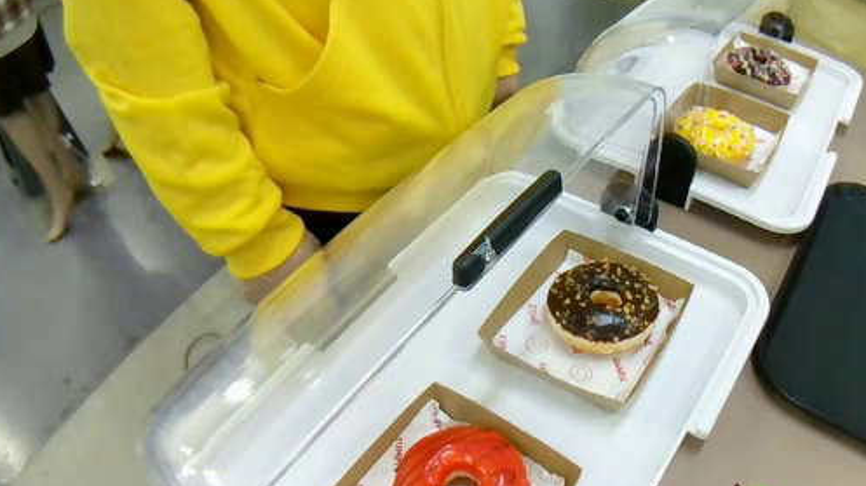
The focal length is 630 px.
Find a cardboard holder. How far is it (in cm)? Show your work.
Position in the image: (673, 286)
Edges: (517, 281), (662, 353)
Span in the image = sqrt((662 - 517)^2 + (353 - 281)^2) = 162 px
Physical span: about 13.5 cm
Depth = focal length * physical span / span in the image = 630 * 13.5 / 162 = 52.5 cm
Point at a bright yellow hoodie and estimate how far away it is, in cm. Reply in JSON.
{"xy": [286, 49], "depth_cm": 47.4}
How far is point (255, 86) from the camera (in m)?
0.490
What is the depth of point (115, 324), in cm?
174.8
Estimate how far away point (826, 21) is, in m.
1.098
